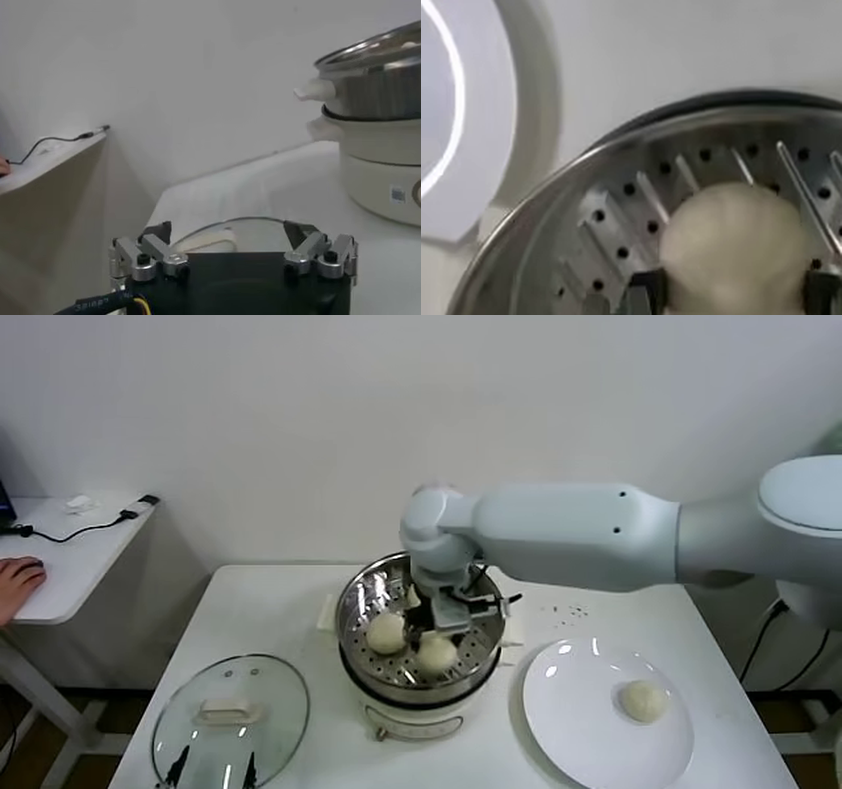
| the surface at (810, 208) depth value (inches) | 10.0 |
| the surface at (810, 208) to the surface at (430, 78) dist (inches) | 12.6 |
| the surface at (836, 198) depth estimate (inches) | 9.9 |
